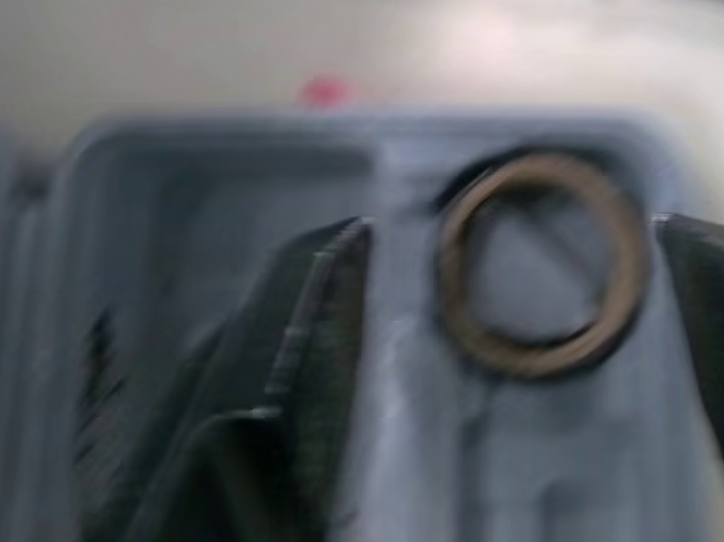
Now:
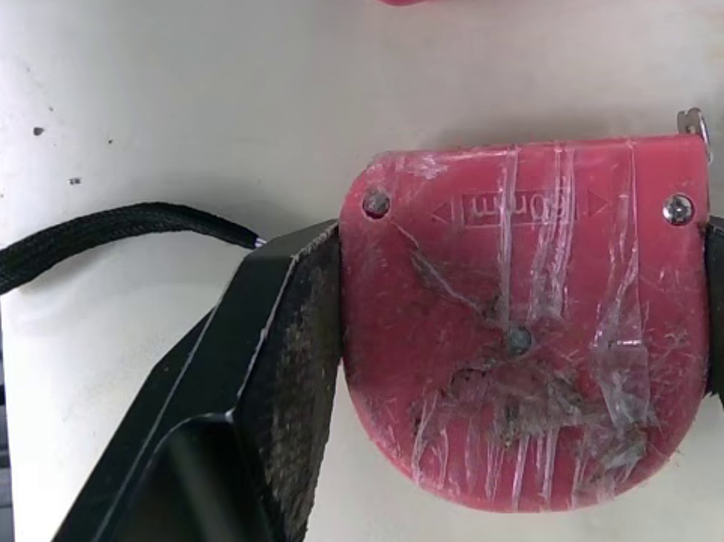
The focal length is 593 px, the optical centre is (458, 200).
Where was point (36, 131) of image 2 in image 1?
out of view
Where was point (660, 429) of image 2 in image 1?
moved
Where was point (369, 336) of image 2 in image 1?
moved
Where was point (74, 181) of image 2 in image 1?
out of view
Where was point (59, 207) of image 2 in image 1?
out of view
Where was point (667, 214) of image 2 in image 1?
moved
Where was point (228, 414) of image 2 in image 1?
on the gripper
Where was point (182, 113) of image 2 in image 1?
out of view
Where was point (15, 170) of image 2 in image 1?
out of view
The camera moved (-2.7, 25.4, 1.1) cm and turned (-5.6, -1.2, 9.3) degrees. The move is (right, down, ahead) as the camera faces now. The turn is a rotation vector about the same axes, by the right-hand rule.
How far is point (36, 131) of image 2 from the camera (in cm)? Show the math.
Same point in image 1: out of view, so can't triangulate
Depth ≈ 11.2 cm
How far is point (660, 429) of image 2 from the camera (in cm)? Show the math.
Same point in image 1: it moved, so can't triangulate
Depth ≈ 8.4 cm
